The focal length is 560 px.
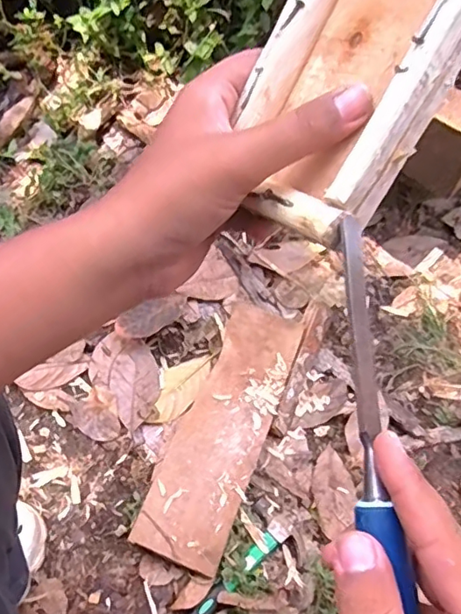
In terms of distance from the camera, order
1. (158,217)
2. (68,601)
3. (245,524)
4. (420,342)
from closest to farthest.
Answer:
(158,217), (68,601), (245,524), (420,342)

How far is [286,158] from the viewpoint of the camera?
10.69 inches

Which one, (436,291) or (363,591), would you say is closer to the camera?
(363,591)

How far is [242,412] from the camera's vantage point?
2.531ft

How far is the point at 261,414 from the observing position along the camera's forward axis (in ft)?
2.54

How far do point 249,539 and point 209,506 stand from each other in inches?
2.66

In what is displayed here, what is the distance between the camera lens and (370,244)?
39.24 inches

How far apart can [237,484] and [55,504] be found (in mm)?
246

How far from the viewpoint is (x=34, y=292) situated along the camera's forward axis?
0.26 m

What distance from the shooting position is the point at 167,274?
0.969 feet

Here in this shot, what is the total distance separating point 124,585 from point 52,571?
9.5 centimetres

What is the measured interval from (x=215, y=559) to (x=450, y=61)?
583 millimetres

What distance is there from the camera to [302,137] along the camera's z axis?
0.27m

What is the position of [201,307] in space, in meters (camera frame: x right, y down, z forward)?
(-0.051, 0.006, 0.883)

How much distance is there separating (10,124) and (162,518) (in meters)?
0.69

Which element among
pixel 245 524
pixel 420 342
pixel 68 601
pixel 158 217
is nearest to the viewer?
pixel 158 217

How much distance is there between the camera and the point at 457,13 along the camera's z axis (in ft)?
0.81

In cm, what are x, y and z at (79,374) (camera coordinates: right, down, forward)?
(-22.7, 10.3, 79.9)

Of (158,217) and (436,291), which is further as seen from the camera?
(436,291)

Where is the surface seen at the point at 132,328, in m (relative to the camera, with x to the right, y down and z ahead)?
(-0.146, 0.036, 0.803)

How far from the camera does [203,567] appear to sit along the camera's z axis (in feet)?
2.13

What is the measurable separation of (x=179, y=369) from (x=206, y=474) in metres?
0.18

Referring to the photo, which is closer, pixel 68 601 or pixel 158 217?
pixel 158 217
